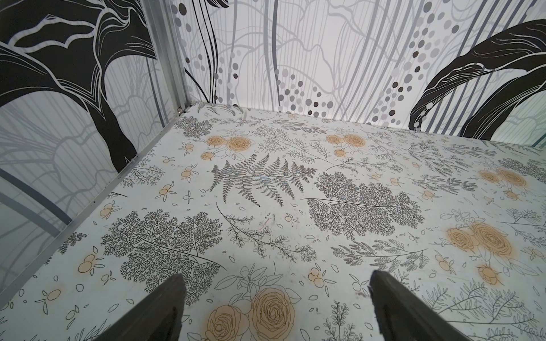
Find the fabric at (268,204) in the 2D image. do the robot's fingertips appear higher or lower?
Lower.
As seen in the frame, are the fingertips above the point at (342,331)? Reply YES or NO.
YES.
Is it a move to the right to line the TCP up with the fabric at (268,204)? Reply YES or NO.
NO.
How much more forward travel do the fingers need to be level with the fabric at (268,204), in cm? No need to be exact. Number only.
15
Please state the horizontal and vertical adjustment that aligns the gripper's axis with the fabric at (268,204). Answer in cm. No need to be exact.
1 left, 6 down
